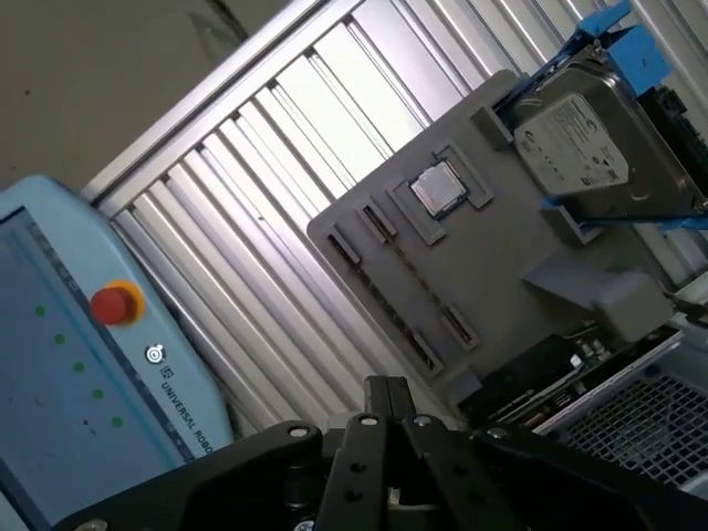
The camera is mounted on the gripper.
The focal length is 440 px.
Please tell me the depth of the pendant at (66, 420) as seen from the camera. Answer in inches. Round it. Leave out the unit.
15

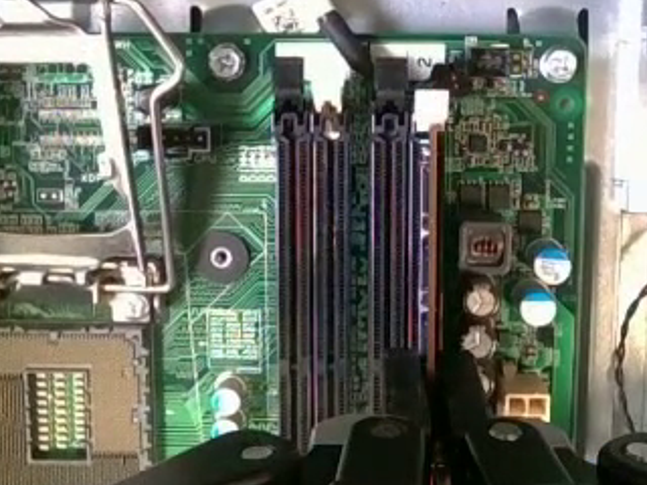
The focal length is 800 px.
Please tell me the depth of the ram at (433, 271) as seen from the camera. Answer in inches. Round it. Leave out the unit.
6

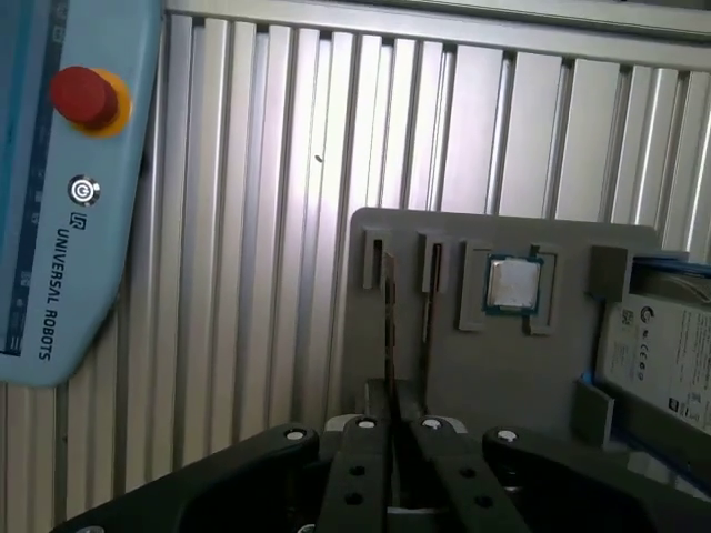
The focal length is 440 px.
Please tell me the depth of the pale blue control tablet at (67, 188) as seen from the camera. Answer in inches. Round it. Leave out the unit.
10

